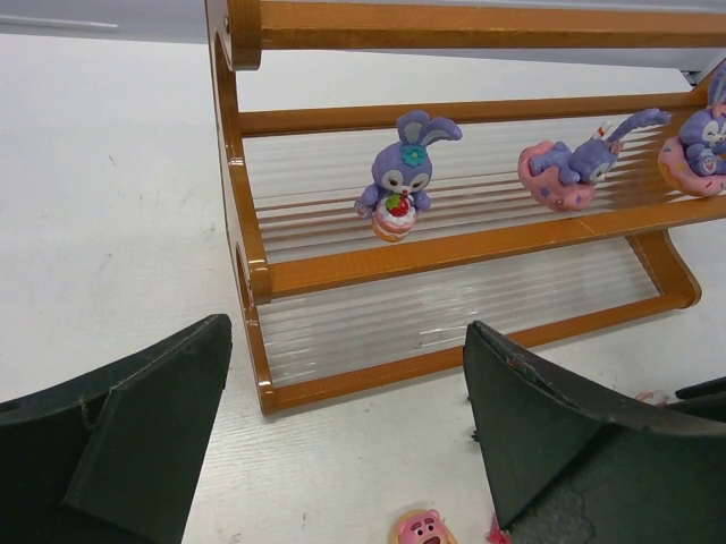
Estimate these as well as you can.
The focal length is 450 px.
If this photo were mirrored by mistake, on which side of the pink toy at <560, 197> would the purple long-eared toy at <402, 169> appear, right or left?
right
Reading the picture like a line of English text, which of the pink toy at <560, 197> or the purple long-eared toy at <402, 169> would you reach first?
the purple long-eared toy
